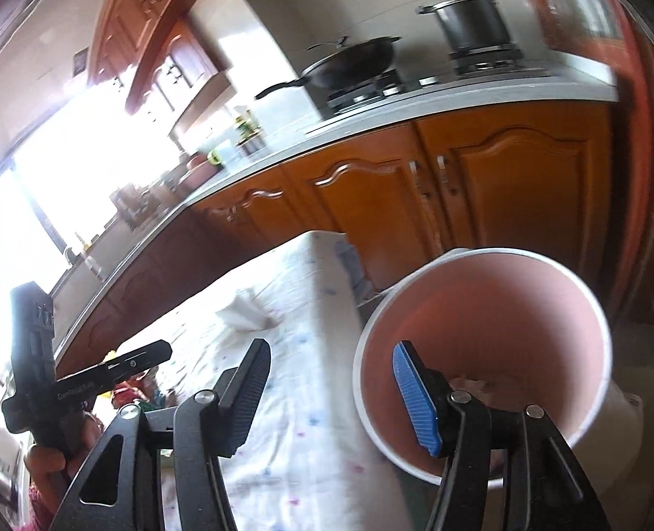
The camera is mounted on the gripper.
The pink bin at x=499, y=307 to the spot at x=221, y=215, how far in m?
approx. 1.26 meters

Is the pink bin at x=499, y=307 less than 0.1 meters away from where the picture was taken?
no

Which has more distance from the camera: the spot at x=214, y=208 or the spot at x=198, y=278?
the spot at x=198, y=278

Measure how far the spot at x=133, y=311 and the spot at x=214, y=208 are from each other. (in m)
approx. 0.72 meters

